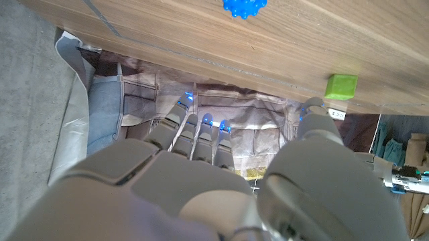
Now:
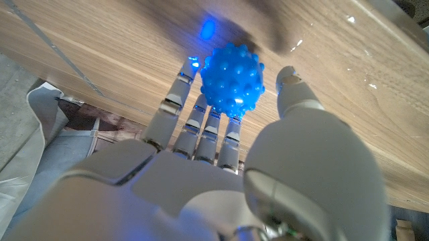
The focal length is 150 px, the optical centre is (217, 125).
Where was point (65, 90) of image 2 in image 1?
[83, 37]
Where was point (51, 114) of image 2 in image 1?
[80, 63]
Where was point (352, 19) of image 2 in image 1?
out of view
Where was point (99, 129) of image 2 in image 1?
[123, 74]
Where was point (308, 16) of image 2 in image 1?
out of view
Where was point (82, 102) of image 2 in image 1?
[100, 49]
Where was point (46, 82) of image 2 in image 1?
[64, 30]
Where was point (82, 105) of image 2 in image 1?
[101, 52]
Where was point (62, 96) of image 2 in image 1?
[81, 45]
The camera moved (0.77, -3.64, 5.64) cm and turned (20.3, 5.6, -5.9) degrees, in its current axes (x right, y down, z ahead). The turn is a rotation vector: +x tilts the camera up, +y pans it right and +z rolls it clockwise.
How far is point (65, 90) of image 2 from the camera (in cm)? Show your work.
In image 1: (83, 37)
Lens distortion: small, but non-square pixels can throw off triangulation
Depth ≈ 53.4 cm
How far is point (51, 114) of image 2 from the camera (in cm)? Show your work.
In image 1: (80, 63)
Lens distortion: small, but non-square pixels can throw off triangulation
Depth ≈ 56.3 cm
